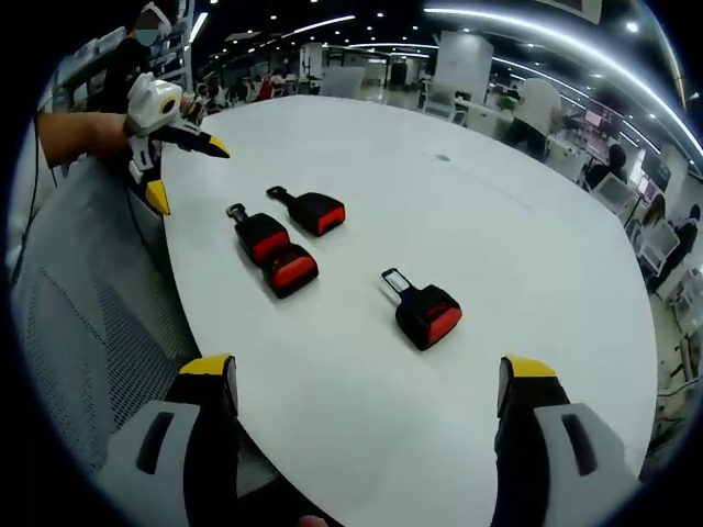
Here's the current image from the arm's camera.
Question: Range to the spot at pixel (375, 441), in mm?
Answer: Estimated at 143mm.

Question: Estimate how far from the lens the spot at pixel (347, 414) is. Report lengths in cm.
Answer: Roughly 16.0cm.

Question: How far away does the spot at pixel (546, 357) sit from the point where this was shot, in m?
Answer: 0.195m.

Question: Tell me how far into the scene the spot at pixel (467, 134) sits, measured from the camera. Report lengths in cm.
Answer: It's about 88.7cm away.

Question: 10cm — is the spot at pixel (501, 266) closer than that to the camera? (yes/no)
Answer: no

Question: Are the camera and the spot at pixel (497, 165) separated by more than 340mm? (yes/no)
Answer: yes

